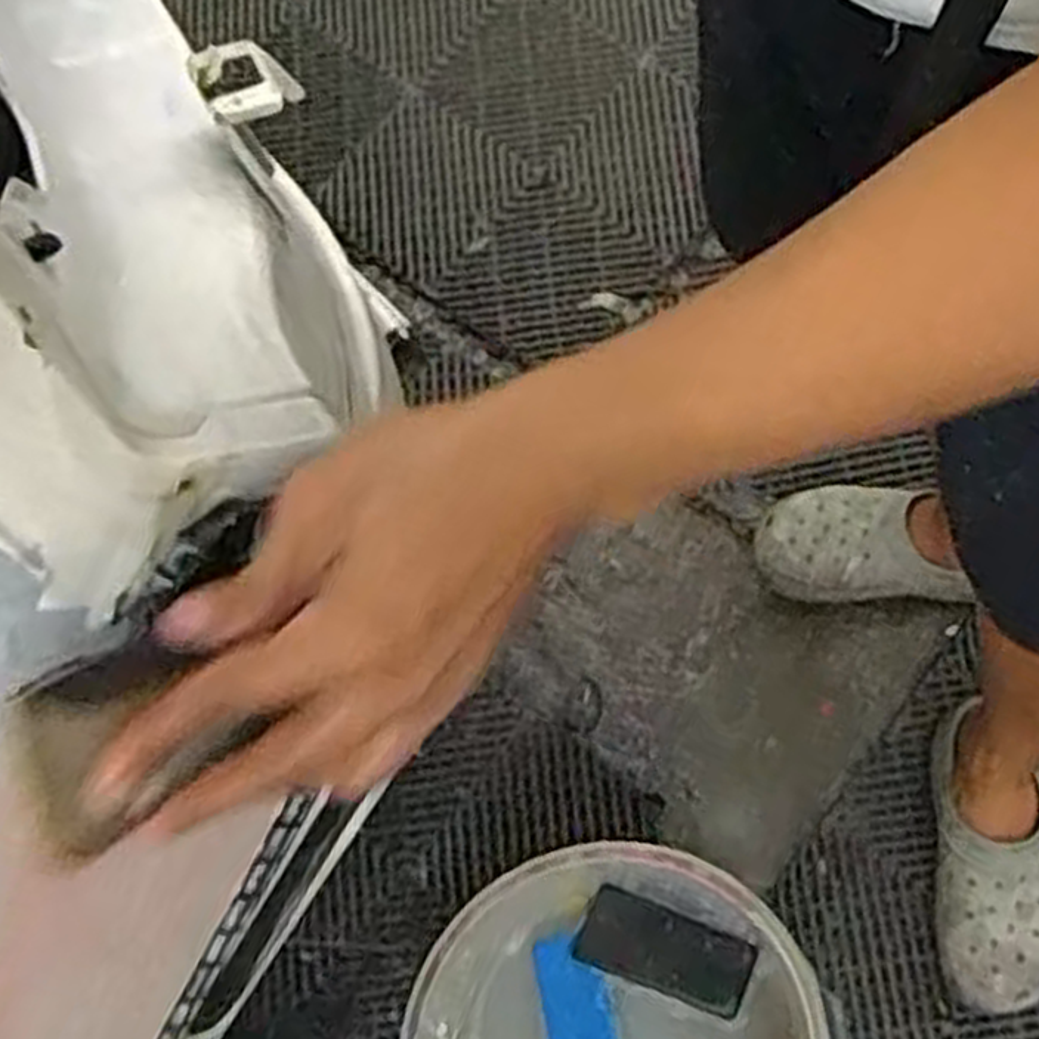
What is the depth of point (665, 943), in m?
0.985
